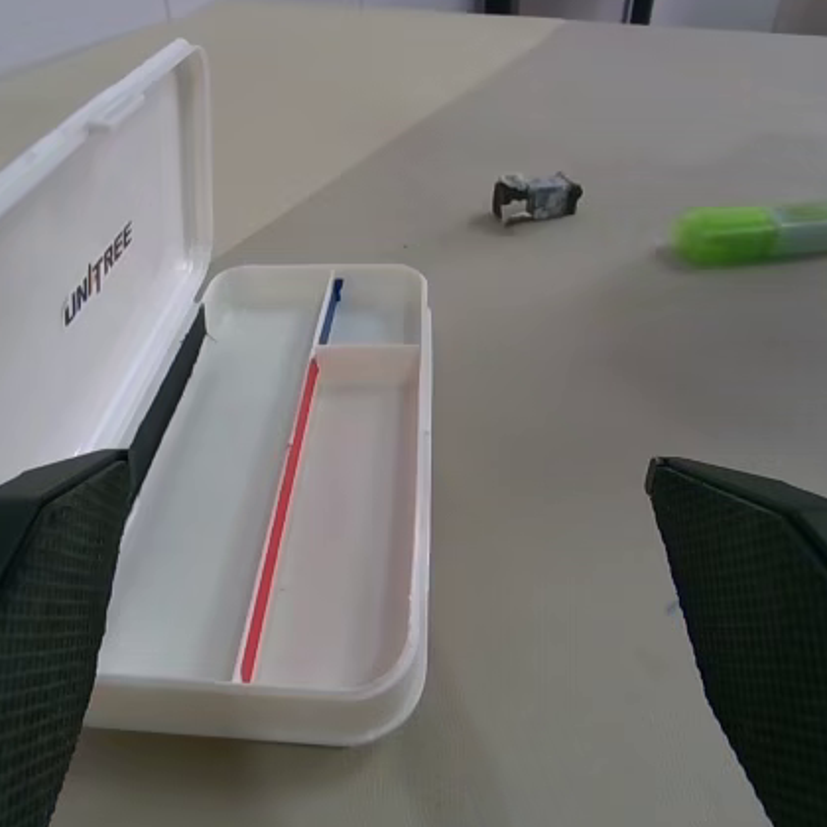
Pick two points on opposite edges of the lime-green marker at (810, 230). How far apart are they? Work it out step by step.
Physical span: about 2.3 cm
Endpoints: (808, 203), (812, 254)
Apparent span = sqrt((812 - 808)^2 + (254 - 203)^2) = 51 px
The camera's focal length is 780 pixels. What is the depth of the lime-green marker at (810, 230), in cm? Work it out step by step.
Depth = focal length * physical span / apparent span = 780 * 2.3 / 51 = 35.2 cm
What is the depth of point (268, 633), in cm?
18.3
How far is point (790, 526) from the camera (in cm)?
7.4
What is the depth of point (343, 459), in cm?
23.5
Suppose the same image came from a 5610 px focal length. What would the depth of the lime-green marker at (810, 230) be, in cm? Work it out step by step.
Depth = focal length * physical span / apparent span = 5610 * 2.3 / 51 = 253.0 cm
